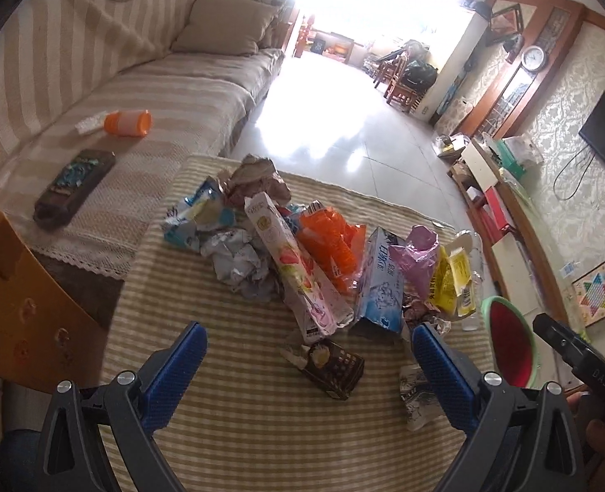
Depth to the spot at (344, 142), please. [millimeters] Approximately 1519 millimeters.
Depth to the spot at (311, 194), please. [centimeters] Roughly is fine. Approximately 40 centimeters.
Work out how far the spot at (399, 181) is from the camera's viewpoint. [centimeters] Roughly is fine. Approximately 144 centimeters.
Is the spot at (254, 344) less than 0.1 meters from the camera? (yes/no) No.
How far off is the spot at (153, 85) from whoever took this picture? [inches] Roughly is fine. Approximately 24 inches.
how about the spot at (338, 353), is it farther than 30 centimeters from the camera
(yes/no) No.
